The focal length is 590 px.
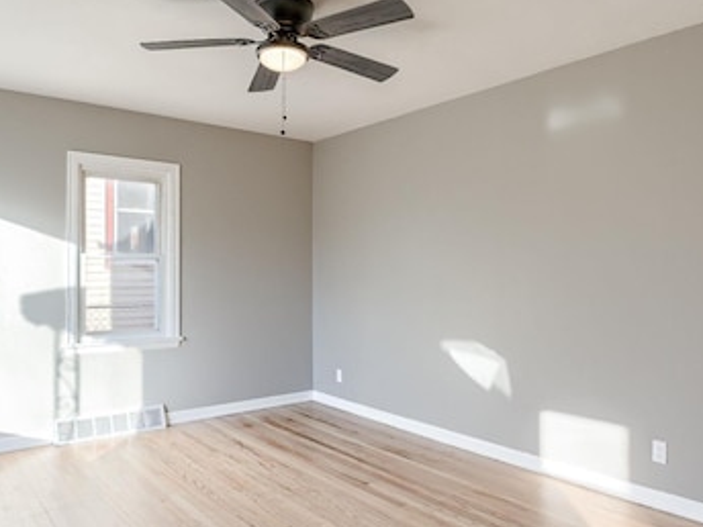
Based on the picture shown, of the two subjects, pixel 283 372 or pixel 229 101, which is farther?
pixel 283 372

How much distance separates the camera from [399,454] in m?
4.29

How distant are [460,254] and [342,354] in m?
1.75

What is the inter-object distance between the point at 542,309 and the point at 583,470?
105cm

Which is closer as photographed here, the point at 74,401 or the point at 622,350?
the point at 622,350

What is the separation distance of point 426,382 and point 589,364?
1.45 metres

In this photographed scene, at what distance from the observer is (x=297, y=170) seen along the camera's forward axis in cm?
596

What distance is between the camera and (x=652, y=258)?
3459 millimetres

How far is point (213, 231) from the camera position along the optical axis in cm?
534

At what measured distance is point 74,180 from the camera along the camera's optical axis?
14.8 ft

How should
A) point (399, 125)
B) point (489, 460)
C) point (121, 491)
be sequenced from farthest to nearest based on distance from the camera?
point (399, 125)
point (489, 460)
point (121, 491)

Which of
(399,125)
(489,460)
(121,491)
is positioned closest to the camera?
(121,491)

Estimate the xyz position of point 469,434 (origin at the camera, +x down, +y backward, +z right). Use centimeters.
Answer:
(130, -443, 88)

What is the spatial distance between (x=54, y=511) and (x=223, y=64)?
2868mm

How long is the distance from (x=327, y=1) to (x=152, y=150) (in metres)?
2.59

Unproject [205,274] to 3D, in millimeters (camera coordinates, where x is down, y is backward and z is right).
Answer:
(112, -5280, -1342)

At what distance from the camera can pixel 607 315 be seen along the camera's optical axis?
364cm

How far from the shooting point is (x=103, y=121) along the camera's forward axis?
4.74 meters

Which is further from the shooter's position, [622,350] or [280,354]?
[280,354]

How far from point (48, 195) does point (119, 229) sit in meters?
0.63

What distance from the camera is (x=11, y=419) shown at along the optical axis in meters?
4.20

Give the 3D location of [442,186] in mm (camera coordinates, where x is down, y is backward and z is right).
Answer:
(-597, -4731, 710)

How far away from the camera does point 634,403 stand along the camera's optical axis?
3482 millimetres
